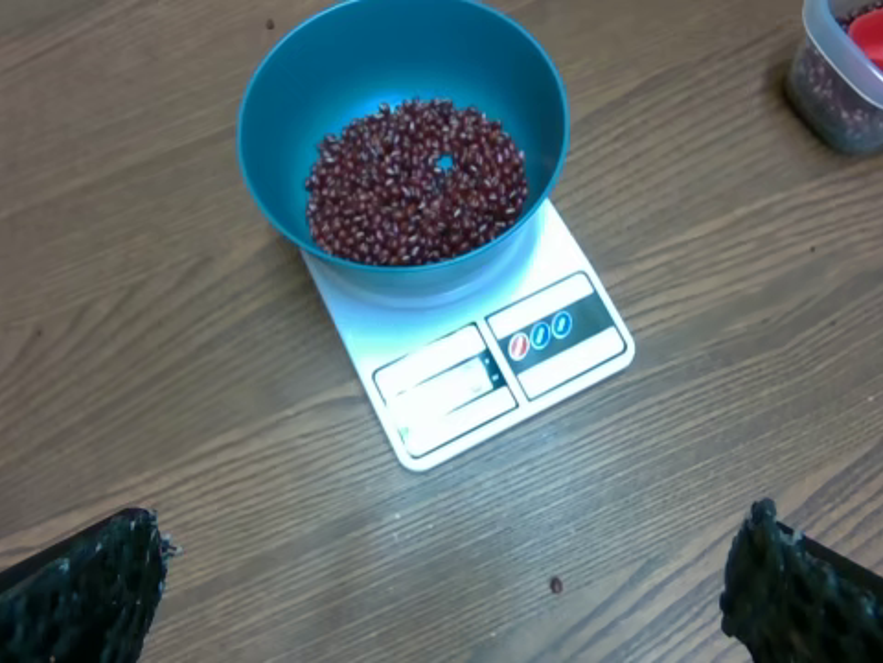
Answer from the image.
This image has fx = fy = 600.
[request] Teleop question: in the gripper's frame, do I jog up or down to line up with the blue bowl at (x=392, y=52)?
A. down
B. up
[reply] B
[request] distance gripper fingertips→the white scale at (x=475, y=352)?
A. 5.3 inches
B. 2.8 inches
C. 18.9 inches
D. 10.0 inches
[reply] D
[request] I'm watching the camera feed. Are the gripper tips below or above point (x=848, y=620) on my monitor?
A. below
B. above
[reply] B
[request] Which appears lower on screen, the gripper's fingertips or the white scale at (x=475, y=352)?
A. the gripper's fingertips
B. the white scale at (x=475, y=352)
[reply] A
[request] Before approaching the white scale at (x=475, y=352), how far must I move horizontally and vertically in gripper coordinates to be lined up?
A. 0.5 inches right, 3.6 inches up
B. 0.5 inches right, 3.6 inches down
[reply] B
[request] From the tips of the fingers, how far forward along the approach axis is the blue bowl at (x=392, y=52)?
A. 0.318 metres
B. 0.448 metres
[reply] A
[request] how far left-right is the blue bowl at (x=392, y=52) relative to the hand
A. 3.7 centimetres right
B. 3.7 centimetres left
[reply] B
